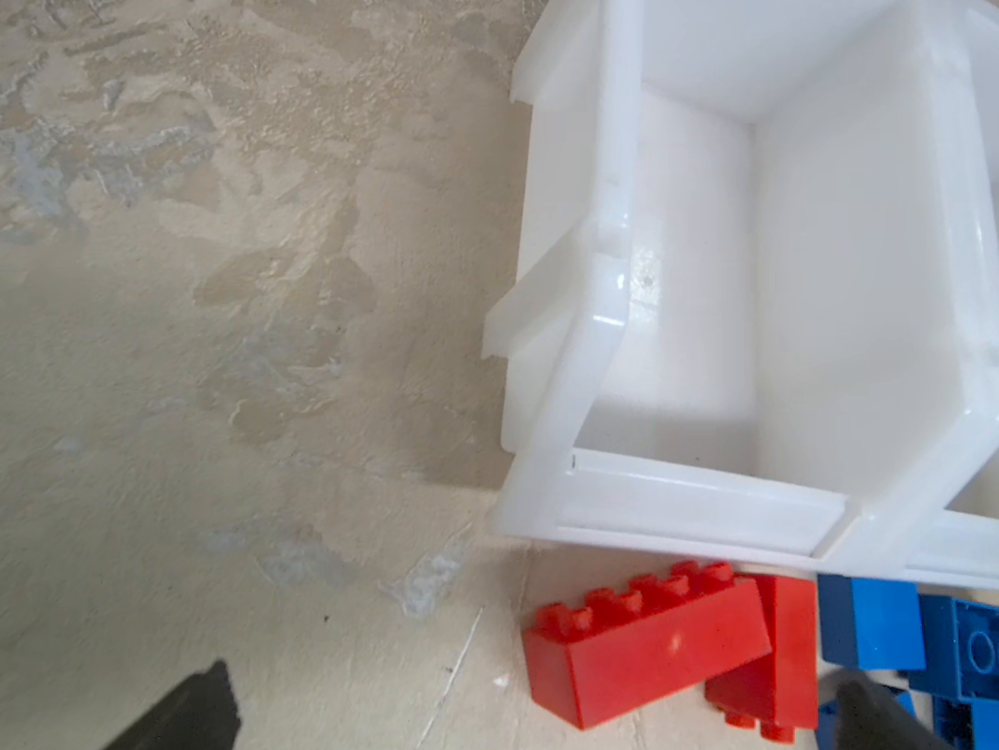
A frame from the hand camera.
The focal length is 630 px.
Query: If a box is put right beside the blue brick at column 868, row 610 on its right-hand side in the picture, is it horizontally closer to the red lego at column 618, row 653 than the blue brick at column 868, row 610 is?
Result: No
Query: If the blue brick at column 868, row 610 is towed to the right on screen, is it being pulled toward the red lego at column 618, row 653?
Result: No
